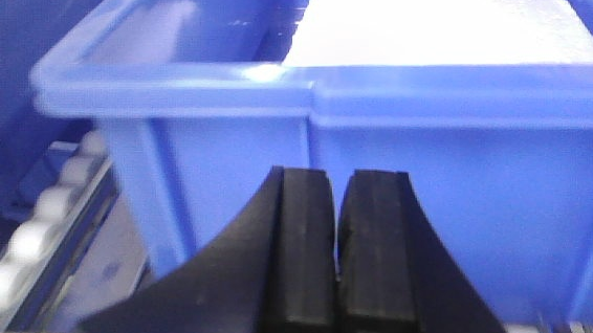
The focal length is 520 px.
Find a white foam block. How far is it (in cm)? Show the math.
Pixel: (445, 30)
Edge pixels: (296, 29), (583, 26)
Apparent size = sqrt((583 - 296)**2 + (29 - 26)**2) = 287 px
Real size ~ 23.9 cm
Distance from the camera = focal length * real size / apparent size = 520 * 23.9 / 287 = 43.3 cm
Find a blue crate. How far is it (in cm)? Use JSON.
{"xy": [347, 125], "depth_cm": 19.2}
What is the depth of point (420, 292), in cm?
7.9
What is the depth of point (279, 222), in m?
0.098
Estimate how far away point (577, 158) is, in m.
0.219
